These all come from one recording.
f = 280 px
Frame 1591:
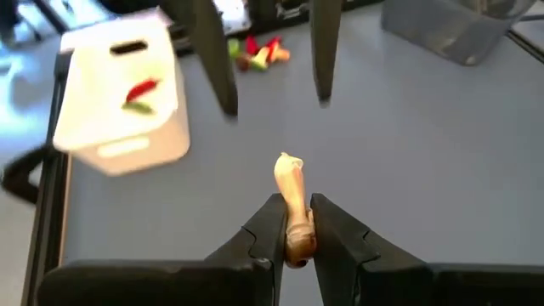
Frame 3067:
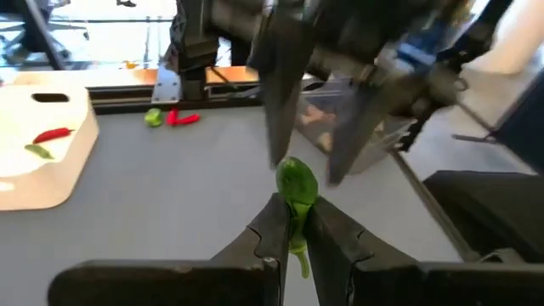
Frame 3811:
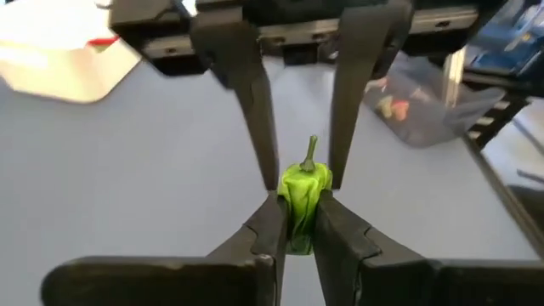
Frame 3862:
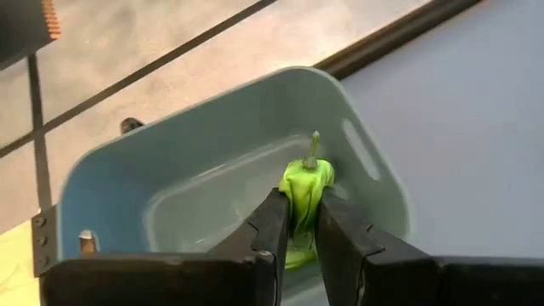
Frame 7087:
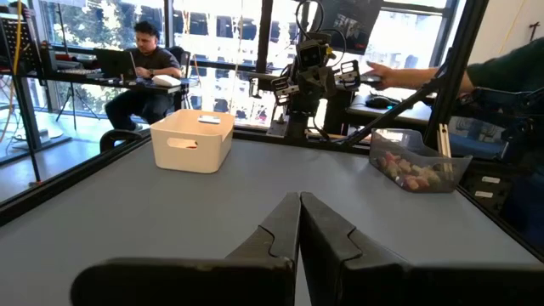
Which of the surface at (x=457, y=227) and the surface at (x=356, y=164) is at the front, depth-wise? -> The surface at (x=457, y=227) sits closer.
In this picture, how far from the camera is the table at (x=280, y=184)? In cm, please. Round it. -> I'd say 53 centimeters.
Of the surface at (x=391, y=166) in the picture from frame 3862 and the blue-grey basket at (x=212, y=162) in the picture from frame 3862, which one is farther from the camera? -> Looks like the blue-grey basket at (x=212, y=162) in the picture from frame 3862.
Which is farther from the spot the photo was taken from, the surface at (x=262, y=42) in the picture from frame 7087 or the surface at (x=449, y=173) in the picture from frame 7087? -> The surface at (x=262, y=42) in the picture from frame 7087 lies farther out.
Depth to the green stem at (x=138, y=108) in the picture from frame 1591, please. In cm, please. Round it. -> Estimated at 42 centimeters.
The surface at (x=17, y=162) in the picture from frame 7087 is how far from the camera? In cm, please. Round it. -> It's about 227 centimeters away.
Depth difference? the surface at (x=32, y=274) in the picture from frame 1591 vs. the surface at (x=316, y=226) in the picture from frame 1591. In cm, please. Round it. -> That's about 21 centimeters.
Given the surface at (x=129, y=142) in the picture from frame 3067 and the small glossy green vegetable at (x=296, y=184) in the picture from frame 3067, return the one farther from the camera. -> It's the surface at (x=129, y=142) in the picture from frame 3067.
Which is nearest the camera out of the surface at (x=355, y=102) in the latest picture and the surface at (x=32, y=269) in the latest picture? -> I'd say the surface at (x=32, y=269) in the latest picture.
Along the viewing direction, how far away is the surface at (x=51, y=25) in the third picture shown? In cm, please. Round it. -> Approximately 42 centimeters.
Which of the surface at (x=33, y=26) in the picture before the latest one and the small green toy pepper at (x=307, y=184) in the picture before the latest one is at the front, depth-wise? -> Going with the small green toy pepper at (x=307, y=184) in the picture before the latest one.
